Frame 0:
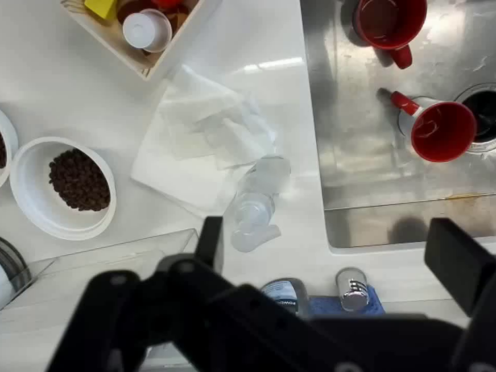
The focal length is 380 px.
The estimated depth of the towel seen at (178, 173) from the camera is 54 centimeters.
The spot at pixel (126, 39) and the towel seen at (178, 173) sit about 19 centimeters from each other.
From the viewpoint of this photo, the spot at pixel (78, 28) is 50 centimeters away.
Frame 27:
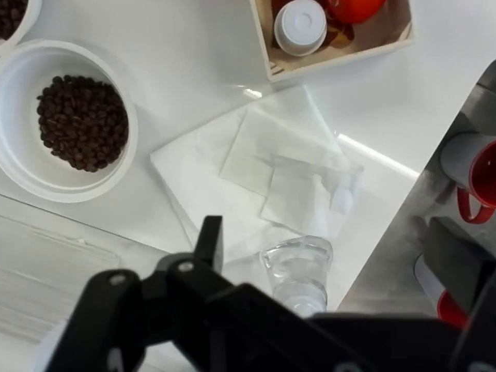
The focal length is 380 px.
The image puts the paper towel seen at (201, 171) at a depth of 41 centimeters.
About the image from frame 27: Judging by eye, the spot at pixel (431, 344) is 9 centimeters from the camera.
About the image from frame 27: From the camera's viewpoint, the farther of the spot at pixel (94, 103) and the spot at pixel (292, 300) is the spot at pixel (94, 103).
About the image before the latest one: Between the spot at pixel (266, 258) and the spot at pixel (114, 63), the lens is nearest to the spot at pixel (114, 63).
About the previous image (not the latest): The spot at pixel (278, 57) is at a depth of 48 centimeters.
